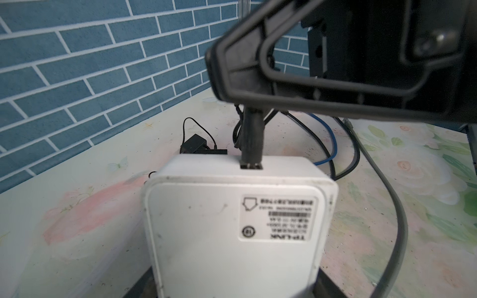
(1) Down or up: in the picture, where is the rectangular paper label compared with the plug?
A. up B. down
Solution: B
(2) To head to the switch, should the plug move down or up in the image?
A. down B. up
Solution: A
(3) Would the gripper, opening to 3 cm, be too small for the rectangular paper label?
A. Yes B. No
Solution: B
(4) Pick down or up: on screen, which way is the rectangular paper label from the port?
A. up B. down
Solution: B
